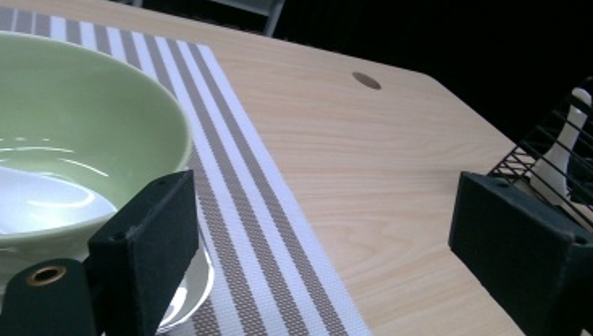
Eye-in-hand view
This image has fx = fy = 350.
Operator: How far into the scene is the surface at (231, 88), counting from the camera?
[A] 0.354 meters
[B] 0.565 meters
Robot: A
Operator: which is nearer, the surface at (558, 312) or the bowl @ (50, 136)
[A] the surface at (558, 312)
[B] the bowl @ (50, 136)
Robot: A
Operator: Along the viewing direction, how far away is the surface at (125, 141)?
[A] 0.185 meters
[B] 0.056 meters
[C] 0.102 meters
Robot: A
Operator: Find which of the surface at (588, 113) and the surface at (446, 123) lies farther from the camera.
[A] the surface at (588, 113)
[B] the surface at (446, 123)
Robot: B
Operator: camera to the surface at (479, 293) distance pls
[A] 0.406 meters
[B] 0.262 meters
Robot: B
Operator: Estimate how far from the lens the surface at (199, 13) is.
[A] 1.562 meters
[B] 3.251 meters
[C] 1.083 meters
[D] 2.254 meters
Robot: D
